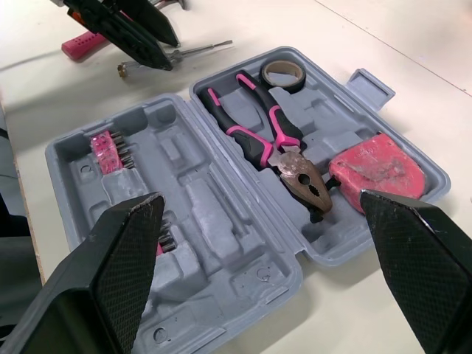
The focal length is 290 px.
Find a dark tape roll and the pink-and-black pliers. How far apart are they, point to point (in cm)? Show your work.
Dark tape roll: at (277, 66), depth ≈ 28.2 cm
Pink-and-black pliers: at (297, 171), depth ≈ 21.0 cm
Difference across the image ≈ 10.5 cm
Depth difference = 28.2 - 21.0 = 7.2 cm
Distance = sqrt(difference across the image^2 + depth difference^2) = sqrt(10.5^2 + 7.2^2) = 12.7 cm
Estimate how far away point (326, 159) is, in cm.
22.0
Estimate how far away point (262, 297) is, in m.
0.165
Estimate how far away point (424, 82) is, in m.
0.280
